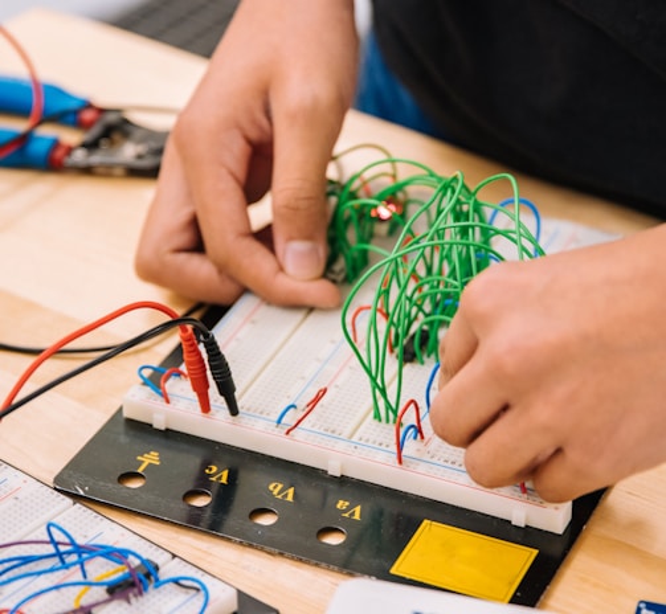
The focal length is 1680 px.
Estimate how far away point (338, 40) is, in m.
0.70
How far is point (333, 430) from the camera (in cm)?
59.3
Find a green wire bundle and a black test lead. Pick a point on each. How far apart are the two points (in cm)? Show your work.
Green wire bundle: pixel (413, 261), depth ≈ 60.3 cm
Black test lead: pixel (220, 372), depth ≈ 59.1 cm
Offset in the image plane ≈ 7.9 cm
Depth offset = 60.3 − 59.1 = 1.2 cm
Distance = √(offset in the image plane² + depth offset²) = √(7.9² + 1.2²) = 8.0 cm
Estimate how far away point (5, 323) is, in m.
0.67
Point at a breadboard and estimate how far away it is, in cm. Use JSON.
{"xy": [342, 412], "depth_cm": 60.0}
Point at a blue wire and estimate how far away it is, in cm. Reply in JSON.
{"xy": [58, 547], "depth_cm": 55.3}
